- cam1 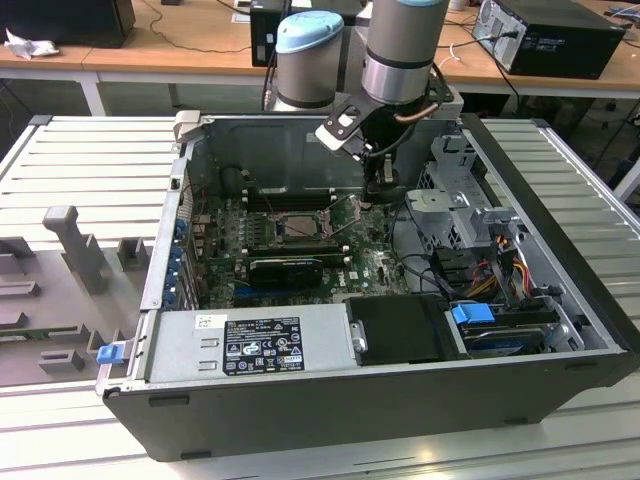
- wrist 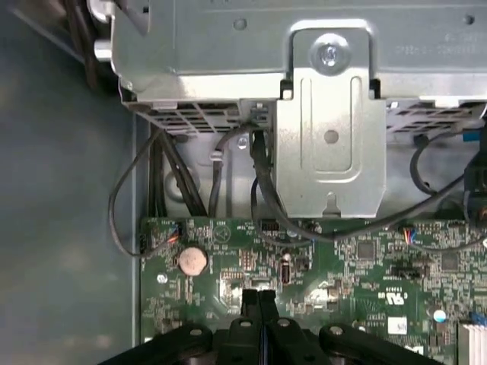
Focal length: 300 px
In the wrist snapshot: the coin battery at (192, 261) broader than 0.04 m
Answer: no
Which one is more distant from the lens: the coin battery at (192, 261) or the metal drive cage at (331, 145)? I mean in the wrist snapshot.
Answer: the coin battery
